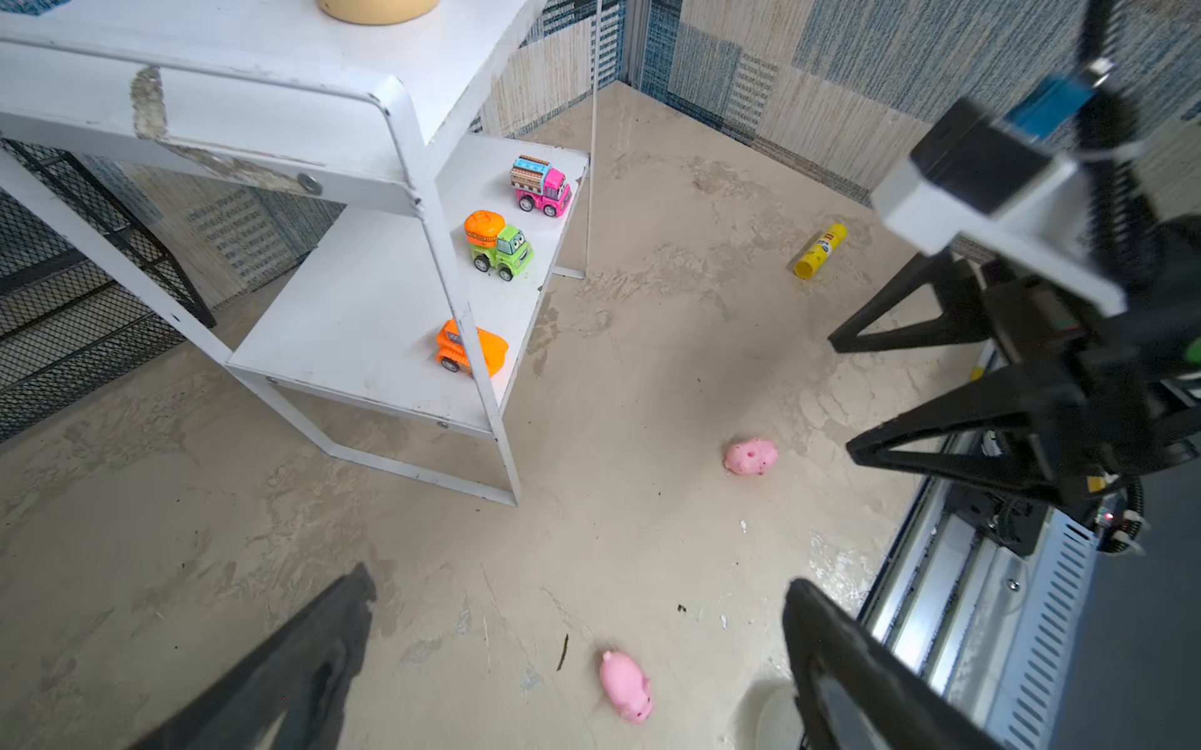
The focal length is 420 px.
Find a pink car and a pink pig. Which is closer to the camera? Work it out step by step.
Pink car: at (544, 191), depth ≈ 35.6 cm
Pink pig: at (627, 685), depth ≈ 31.8 cm
Comparison: 31.8 < 35.6
Closer to the camera: pink pig
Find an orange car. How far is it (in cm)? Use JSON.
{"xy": [452, 363], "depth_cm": 28.6}
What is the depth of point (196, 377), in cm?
47.6
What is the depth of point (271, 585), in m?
0.371
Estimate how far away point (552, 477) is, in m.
0.423
